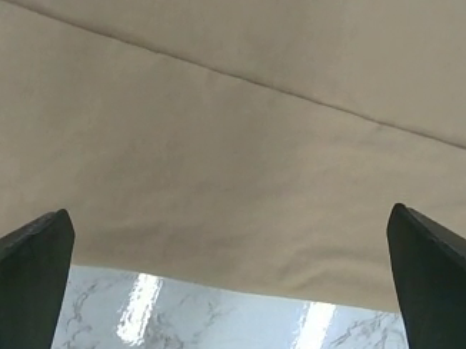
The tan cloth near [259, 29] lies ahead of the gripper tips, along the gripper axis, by 7.0 in.
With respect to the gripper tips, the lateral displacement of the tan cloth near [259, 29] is 0.7 in to the right.
